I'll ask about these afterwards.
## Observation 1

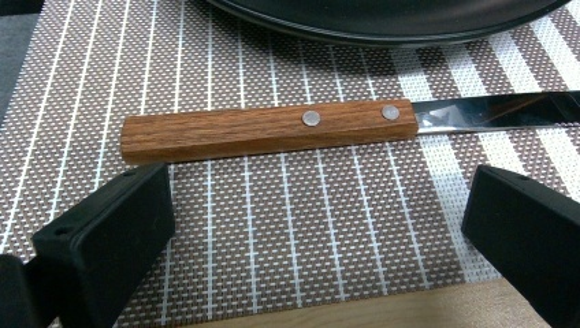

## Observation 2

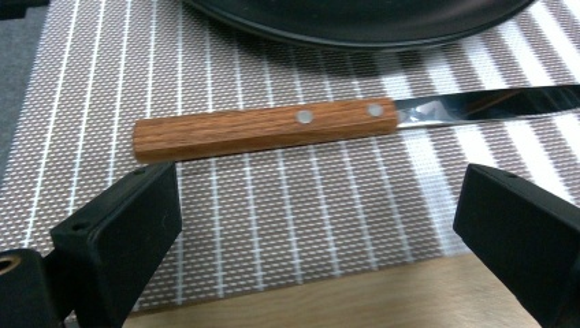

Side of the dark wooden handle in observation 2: left.
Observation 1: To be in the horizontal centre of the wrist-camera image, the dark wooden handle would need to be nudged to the right.
